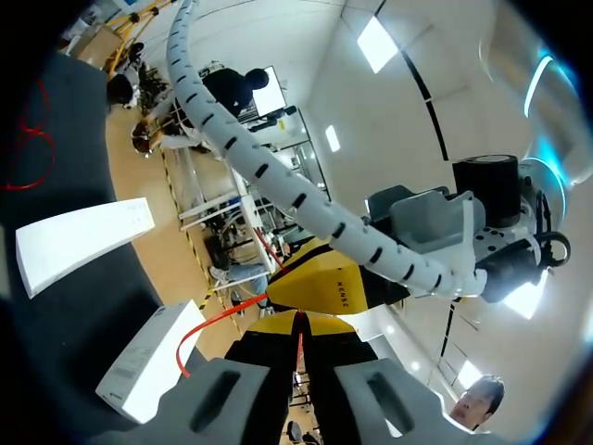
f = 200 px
Could you figure out which of the spot at pixel (169, 146) and the spot at pixel (419, 340) is farther away?
The spot at pixel (419, 340).
Which one is farther, camera-wise: the spot at pixel (286, 112) or the spot at pixel (286, 200)?
The spot at pixel (286, 112).
Which is the more faraway one, the spot at pixel (338, 89) or the spot at pixel (306, 160)?
The spot at pixel (306, 160).
In this picture, how far from the camera is the spot at pixel (210, 196)? A rough figure will do.
About 9 ft.
Give an estimate of the distance between the spot at pixel (306, 160) and the spot at pixel (169, 146). A rough figure will do.
About 13 ft.
Tell me the distance between the spot at pixel (419, 340) and the spot at pixel (210, 196). A rough figure will do.
About 15 ft.
